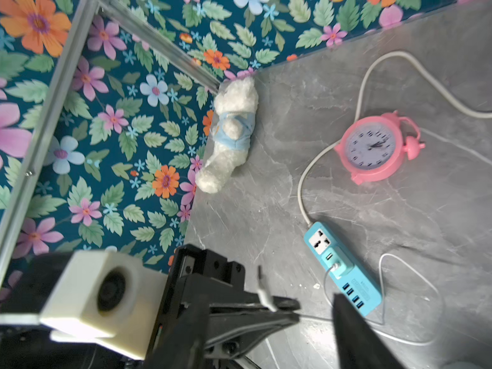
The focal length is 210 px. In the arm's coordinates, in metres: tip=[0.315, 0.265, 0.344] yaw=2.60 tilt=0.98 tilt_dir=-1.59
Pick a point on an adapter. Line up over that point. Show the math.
Adapter: at (352, 278)
Where the gripper would land: (388, 277)
Gap right in the image ≈ -0.048 m
Gap up in the image ≈ -0.002 m
Image right, in the arm's axes = (cos(yaw), sin(yaw)) = (cos(2.60), sin(2.60)) = (-0.857, 0.516)
Image up, in the arm's axes = (-sin(yaw), cos(yaw)) = (-0.516, -0.857)
Move = gap right × image right + gap up × image up = -0.048 × (-0.857, 0.516) + (-0.002) × (-0.516, -0.857) = (0.042, -0.023) m
Goal = tip + move = (0.315, 0.265) + (0.042, -0.023) = (0.357, 0.242) m
Length of the move = √(0.042² + (-0.023)²) = 0.048 m
Lined up before moving (within 0.02 m)? 0.048 ≥ 0.02, so no
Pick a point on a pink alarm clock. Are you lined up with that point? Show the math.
Pink alarm clock: at (371, 149)
Where the gripper would land: (388, 277)
Gap right in the image ≈ 0.012 m (measured in the arm's xy plane; from this camera angle, the point appears left of the landing spot)
Gap up in the image ≈ 0.197 m
Image right, in the arm's axes = (cos(yaw), sin(yaw)) = (cos(2.60), sin(2.60)) = (-0.857, 0.516)
Image up, in the arm's axes = (-sin(yaw), cos(yaw)) = (-0.516, -0.857)
Move = gap right × image right + gap up × image up = 0.012 × (-0.857, 0.516) + 0.197 × (-0.516, -0.857) = (-0.112, -0.163) m
Goal = tip + move = (0.315, 0.265) + (-0.112, -0.163) = (0.203, 0.102) m
Length of the move = √((-0.112)² + (-0.163)²) = 0.198 m
Lined up (within 0.02 m)? 0.198 ≥ 0.02, so no
